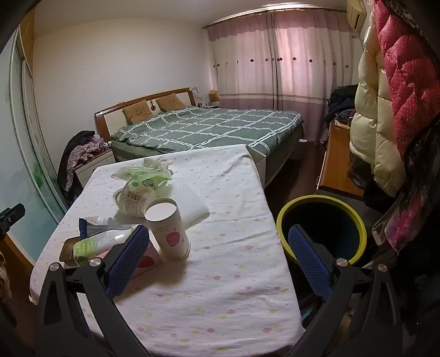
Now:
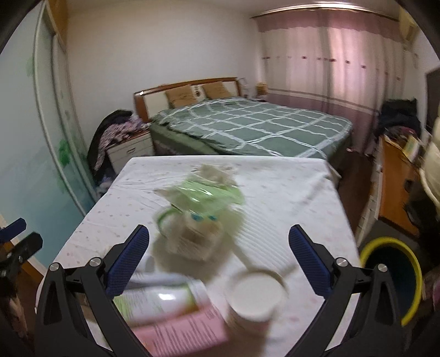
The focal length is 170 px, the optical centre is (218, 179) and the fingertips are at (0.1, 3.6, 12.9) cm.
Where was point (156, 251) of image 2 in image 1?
[117, 219]
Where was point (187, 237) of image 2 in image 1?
[130, 197]
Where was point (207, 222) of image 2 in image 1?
[142, 186]
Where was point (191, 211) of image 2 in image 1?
[132, 180]
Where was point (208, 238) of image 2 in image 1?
[143, 196]
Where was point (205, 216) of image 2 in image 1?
[140, 182]
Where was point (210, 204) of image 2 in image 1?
[143, 175]
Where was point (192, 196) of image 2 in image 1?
[132, 173]
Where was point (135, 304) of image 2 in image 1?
[99, 240]
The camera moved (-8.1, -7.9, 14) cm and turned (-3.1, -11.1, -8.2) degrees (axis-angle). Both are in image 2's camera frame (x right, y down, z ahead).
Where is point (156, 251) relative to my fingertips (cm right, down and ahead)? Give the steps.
In image 1: (117, 219)
Lens distortion: too large to triangulate
Depth ≈ 26.6 cm
Right of the camera ≈ -10.8 cm
Down from the camera ≈ 12.7 cm
From the fingertips = (right, down, depth) − fingertips = (-10.8, 12.7, 26.6) − (0.1, 3.6, 12.9) = (-10.9, 9.1, 13.7) cm
Between the fingers? no
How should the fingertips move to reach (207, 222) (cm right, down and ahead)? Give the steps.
In image 1: (142, 186)
Lens distortion: small
With the camera's turn undone = (142, 186) rotated by (3.1, 11.1, 8.2) degrees = (179, 169)
Shift in y = 169 − 222 = -53 px
Pixels from centre = 169 − 179 = -10 px
Depth = (focal length × move down − pixels from centre × move ahead) ÷ shift = (170 × (-7.9) − (-10) × 14) ÷ (-53) = (-1343 − (-140)) ÷ (-53) = -1203 ÷ (-53) = 22.7 cm
Right of the camera = (x − centre x) × depth ÷ focal length = (207 − 218) × 22.7 ÷ 170 = -1.5 cm
Down from the camera = (y − centre y) × depth ÷ focal length = (222 − 179) × 22.7 ÷ 170 = 5.7 cm
From the fingertips = (right, down, depth) − fingertips = (-1.5, 5.7, 22.7) − (0.1, 3.6, 12.9) = (-1.6, 2.1, 9.8) cm
Between the fingers? no
